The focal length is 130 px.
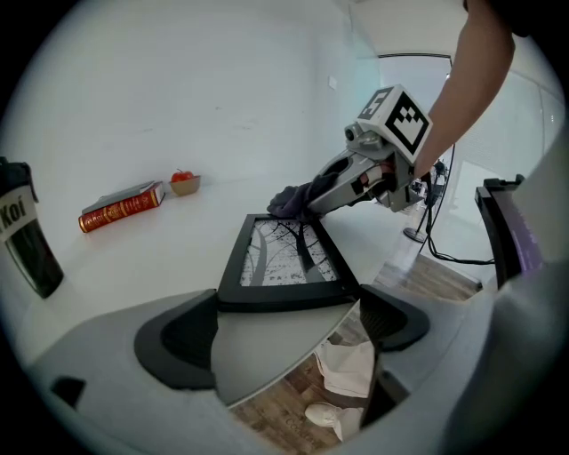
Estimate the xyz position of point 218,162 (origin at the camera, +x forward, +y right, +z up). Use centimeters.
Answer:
(50.6, -29.1, 27.5)

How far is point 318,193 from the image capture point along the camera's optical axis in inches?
6.63

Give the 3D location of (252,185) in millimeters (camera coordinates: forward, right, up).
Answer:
(487, -130, 156)

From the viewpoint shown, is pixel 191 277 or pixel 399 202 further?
pixel 399 202

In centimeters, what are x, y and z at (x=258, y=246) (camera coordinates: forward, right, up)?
(15.4, -3.3, -2.4)

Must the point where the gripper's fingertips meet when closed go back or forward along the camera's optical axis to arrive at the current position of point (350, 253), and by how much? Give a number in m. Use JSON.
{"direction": "forward", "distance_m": 0.057}

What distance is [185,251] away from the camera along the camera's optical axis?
155 millimetres

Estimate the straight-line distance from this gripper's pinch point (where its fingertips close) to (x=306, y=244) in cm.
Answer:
6.1

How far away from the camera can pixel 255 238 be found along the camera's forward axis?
0.168 m

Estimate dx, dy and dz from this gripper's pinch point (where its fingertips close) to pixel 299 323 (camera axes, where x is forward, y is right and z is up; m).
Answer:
(-0.020, 0.002, -0.021)

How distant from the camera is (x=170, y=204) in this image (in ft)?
1.021

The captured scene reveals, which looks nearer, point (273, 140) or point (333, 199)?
point (333, 199)

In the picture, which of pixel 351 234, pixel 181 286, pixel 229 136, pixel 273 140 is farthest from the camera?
pixel 273 140

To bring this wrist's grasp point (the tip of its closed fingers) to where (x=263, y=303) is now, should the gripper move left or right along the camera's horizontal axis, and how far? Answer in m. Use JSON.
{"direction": "left", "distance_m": 0.025}

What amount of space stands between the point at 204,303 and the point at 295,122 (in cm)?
83.4

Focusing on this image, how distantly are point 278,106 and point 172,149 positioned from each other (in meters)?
0.524

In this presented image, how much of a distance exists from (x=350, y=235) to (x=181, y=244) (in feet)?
0.855

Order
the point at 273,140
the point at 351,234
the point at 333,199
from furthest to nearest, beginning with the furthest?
the point at 273,140, the point at 351,234, the point at 333,199

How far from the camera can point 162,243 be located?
0.540 feet

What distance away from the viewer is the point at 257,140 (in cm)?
56.1

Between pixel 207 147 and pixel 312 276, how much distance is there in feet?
1.993

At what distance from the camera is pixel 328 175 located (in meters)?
0.165

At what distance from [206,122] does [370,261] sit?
67.6 centimetres

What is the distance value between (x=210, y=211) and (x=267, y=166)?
47.0 cm

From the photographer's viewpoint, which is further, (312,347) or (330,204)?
(330,204)

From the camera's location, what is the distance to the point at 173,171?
0.411m

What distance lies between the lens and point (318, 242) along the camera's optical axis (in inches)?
6.38
